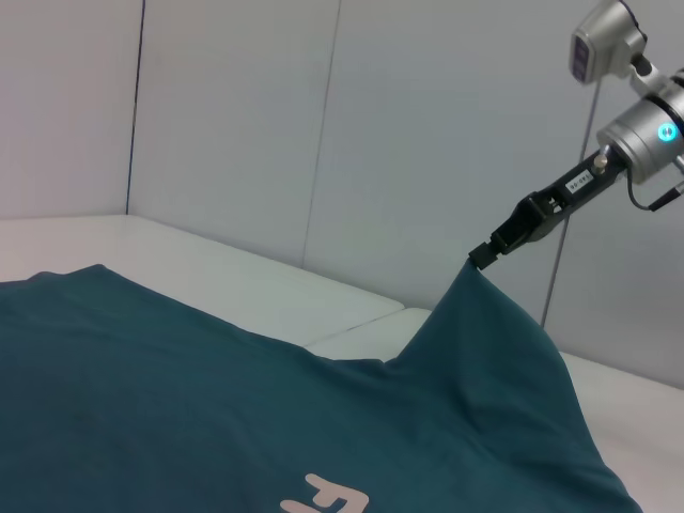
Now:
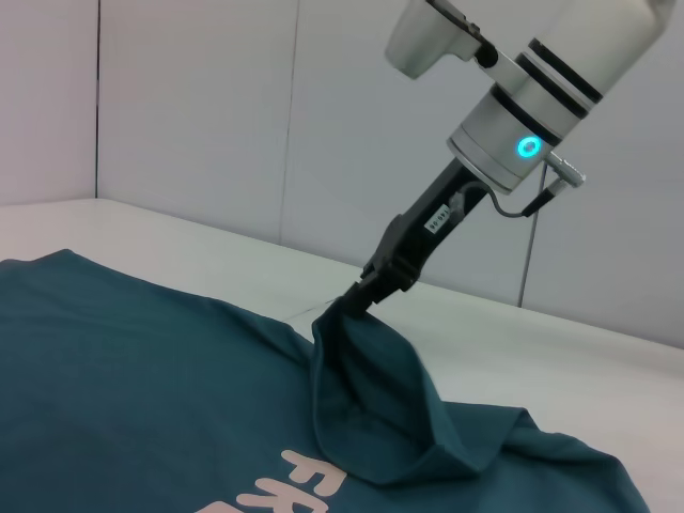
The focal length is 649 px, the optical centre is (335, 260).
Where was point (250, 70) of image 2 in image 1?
[283, 99]
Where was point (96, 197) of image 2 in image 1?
[126, 213]
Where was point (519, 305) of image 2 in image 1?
hidden
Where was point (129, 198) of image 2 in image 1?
[158, 216]
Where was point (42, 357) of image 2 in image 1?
[77, 369]
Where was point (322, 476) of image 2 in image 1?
[344, 501]
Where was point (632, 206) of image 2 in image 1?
[653, 251]
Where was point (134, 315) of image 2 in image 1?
[163, 333]
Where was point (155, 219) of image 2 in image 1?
[182, 238]
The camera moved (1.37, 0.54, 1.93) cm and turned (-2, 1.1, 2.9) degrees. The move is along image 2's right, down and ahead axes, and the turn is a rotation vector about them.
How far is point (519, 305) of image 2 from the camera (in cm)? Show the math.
In image 1: hidden, so can't triangulate
Estimated depth ≈ 86.2 cm
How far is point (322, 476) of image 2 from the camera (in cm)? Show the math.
In image 1: (344, 501)
Lens distortion: small
Corrected for the turn = (344, 501) rotated by (2, -1.1, -2.9) degrees = (343, 475)
Disparity in x = 343 − 322 = 21 px
Pixels from centre = 343 − 335 = 8 px
Depth = (focal length × move right − pixels from centre × move ahead) / disparity = (649 × 1.37 − 8 × 1.93) / 21 = (889.13 − 15.44) / 21 = 873.69 / 21 = 41.6 cm
